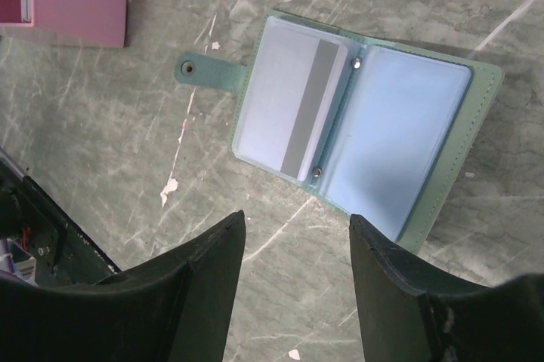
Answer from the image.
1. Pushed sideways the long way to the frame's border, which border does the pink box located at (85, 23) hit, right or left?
right
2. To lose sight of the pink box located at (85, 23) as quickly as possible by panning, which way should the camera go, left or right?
right
